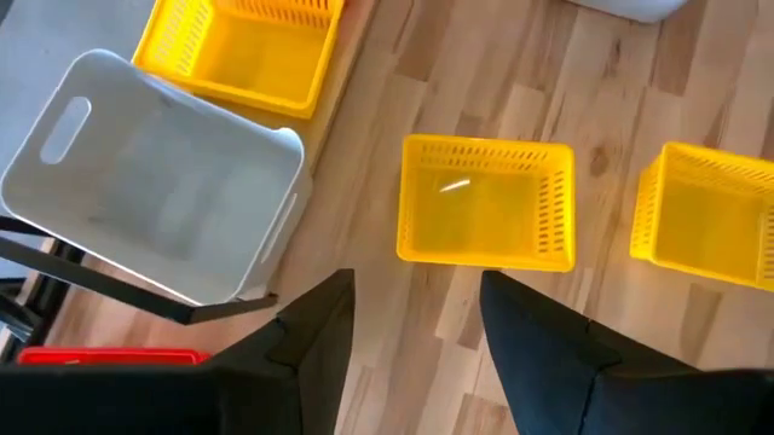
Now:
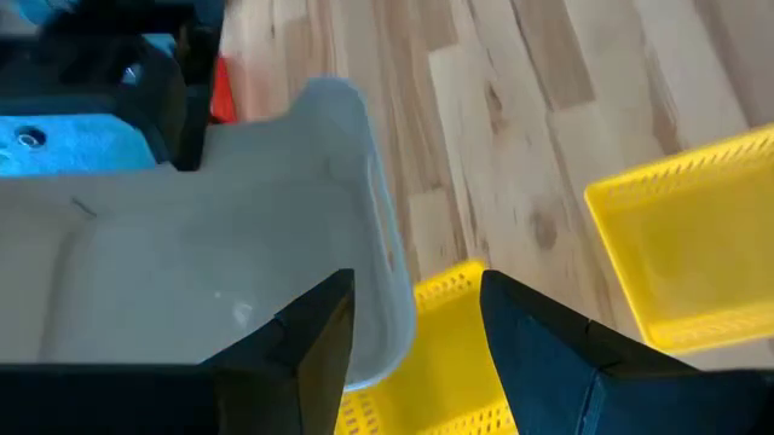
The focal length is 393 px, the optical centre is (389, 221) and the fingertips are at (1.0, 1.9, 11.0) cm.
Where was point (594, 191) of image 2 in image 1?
[670, 148]
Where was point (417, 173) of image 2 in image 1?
[531, 69]
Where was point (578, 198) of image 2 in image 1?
[633, 155]
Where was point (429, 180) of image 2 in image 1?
[538, 81]
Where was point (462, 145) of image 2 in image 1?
[575, 69]
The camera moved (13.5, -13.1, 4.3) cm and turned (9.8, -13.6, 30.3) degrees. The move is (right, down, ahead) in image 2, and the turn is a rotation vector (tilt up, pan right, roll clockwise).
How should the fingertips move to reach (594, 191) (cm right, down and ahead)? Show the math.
In image 1: (670, 148)
Lens distortion: small
With the camera's turn undone = (670, 148) rotated by (-9.8, 13.6, -30.3) degrees = (739, 28)
Shift in y = 28 - 191 = -163 px
Pixels from centre = 28 - 221 = -193 px
Depth = (focal length × move down - pixels from centre × move ahead) / shift = (393 × (-13.1) - (-193) × 4.3) / (-163) = (-5148.3 - (-829.9)) / (-163) = -4318.4 / (-163) = 26.5 cm
Right of the camera = (x - centre x) × depth / focal length = (594 - 389) × 26.5 / 393 = 13.8 cm
Down from the camera = (y - centre y) × depth / focal length = (191 - 221) × 26.5 / 393 = -2.0 cm
From the fingertips = (right, down, depth) - fingertips = (13.8, -2.0, 26.5) - (1.0, 1.9, 11.0) = (12.8, -3.9, 15.5) cm
Between the fingers? no
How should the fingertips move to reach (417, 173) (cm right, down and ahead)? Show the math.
In image 1: (531, 69)
Lens distortion: small
With the camera's turn undone = (531, 69) rotated by (-9.8, 13.6, -30.3) degrees = (543, 54)
Shift in x = 543 - 417 = 126 px
Pixels from centre = 543 - 389 = 154 px
Depth = (focal length × move right - pixels from centre × move ahead) / shift = (393 × 13.5 - 154 × 4.3) / 126 = (5305.5 - 662.2) / 126 = 4643.3 / 126 = 36.9 cm
Right of the camera = (x - centre x) × depth / focal length = (417 - 389) × 36.9 / 393 = 2.6 cm
Down from the camera = (y - centre y) × depth / focal length = (173 - 221) × 36.9 / 393 = -4.5 cm
From the fingertips = (right, down, depth) - fingertips = (2.6, -4.5, 36.9) - (1.0, 1.9, 11.0) = (1.6, -6.4, 25.9) cm
Between the fingers? no
